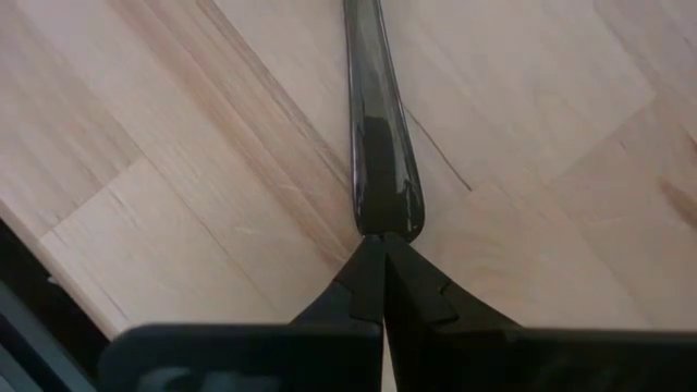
viewer distance to the point at (197, 144):
0.107 m
nearer to lens (the point at (376, 163) / the point at (566, 335)):
the point at (566, 335)
the point at (36, 323) distance from viewpoint:
0.105 m
the point at (131, 21) camera depth:
0.104 m
